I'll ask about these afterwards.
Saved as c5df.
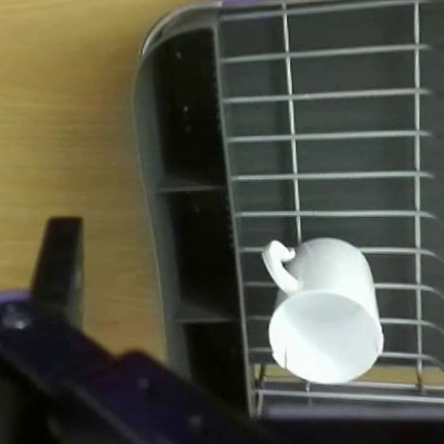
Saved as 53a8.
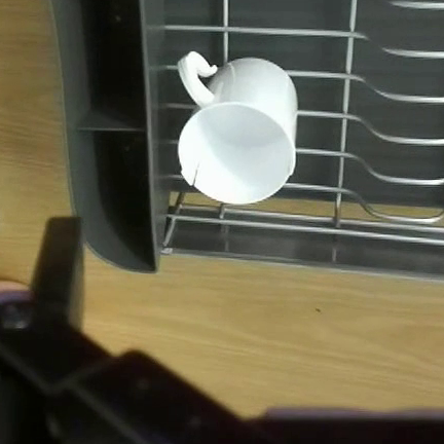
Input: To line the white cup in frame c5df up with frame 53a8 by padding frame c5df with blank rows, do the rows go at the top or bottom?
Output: Bottom
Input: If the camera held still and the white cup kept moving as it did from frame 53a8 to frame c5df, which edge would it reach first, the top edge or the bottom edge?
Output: The bottom edge
